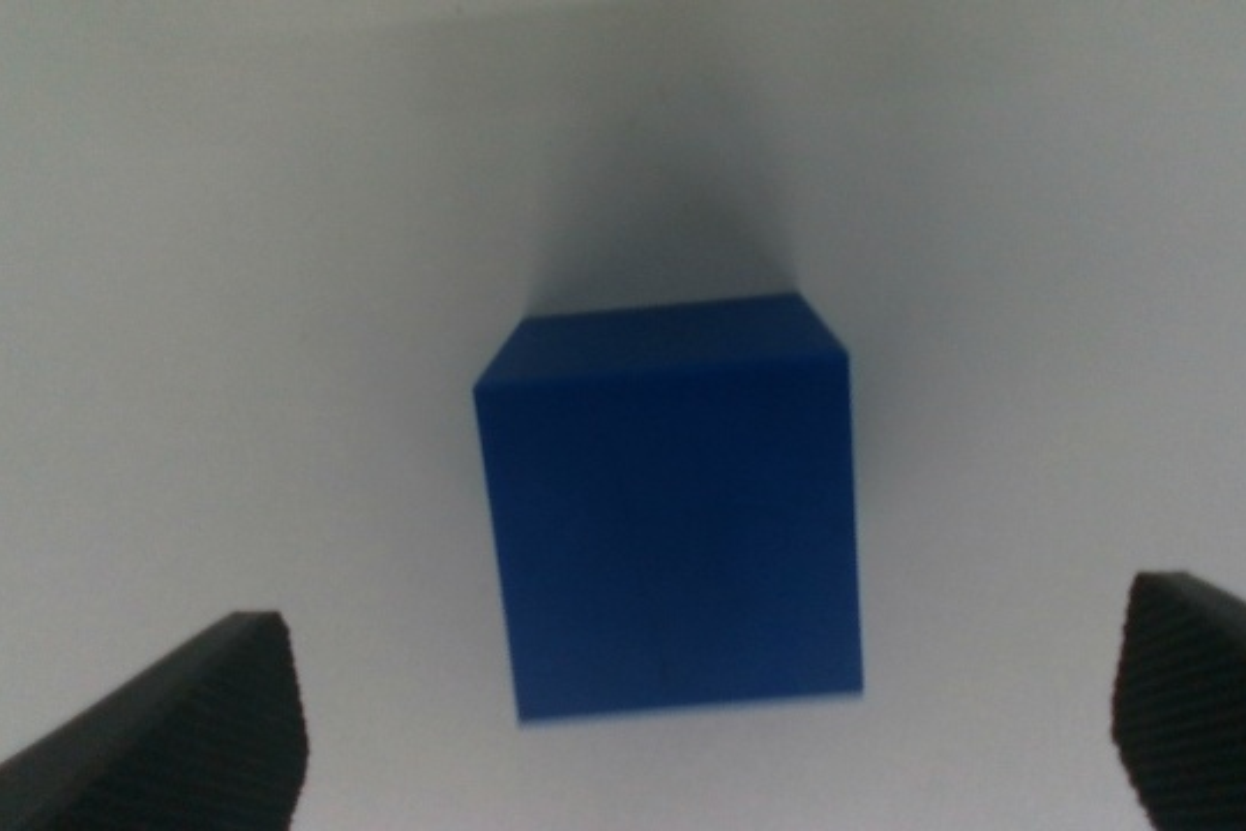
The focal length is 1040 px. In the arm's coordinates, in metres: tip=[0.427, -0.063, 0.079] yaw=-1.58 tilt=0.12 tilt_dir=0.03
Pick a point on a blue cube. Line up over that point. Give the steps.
Blue cube: at (672, 520)
Where the gripper would land: (700, 584)
Gap right in the image: about -0.003 m
Gap up in the image: about 0.009 m
Image right, in the arm's axes = (cos(yaw), sin(yaw)) = (cos(-1.58), sin(-1.58)) = (-0.009, -1.000)
Image up, in the arm's axes = (-sin(yaw), cos(yaw)) = (1.000, -0.009)
Move = gap right * image right + gap up * image up = -0.003 * (-0.009, -1.000) + 0.009 * (1.000, -0.009) = (0.009, 0.003) m
Target = tip + move = (0.427, -0.063) + (0.009, 0.003) = (0.436, -0.060) m
Distance to move = sqrt(0.009^2 + 0.003^2) = 0.009 m
Lined up already (within 0.02 m)? 0.009 < 0.02, so yes
